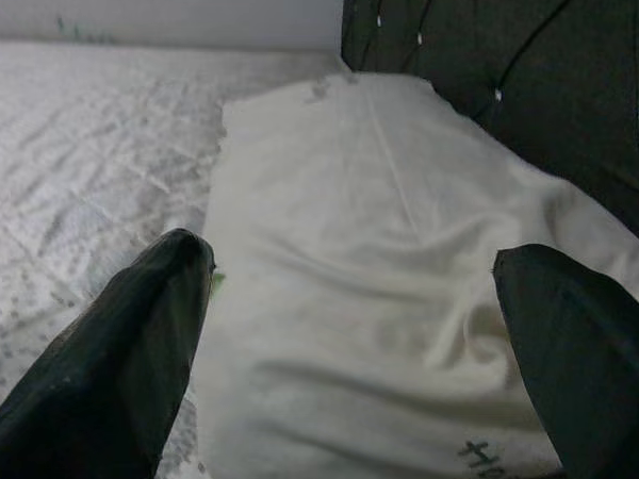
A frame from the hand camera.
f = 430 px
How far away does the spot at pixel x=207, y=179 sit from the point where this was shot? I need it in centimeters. 67.4 cm.
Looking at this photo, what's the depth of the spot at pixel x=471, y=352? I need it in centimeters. Somewhere near 24.8 cm.
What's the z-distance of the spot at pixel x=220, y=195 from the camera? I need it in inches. 16.6 in, roughly.
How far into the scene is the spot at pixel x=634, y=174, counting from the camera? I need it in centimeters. Depth: 32.7 cm.
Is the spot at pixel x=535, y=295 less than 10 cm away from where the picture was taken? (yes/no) Yes
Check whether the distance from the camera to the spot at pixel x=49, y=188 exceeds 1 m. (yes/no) No
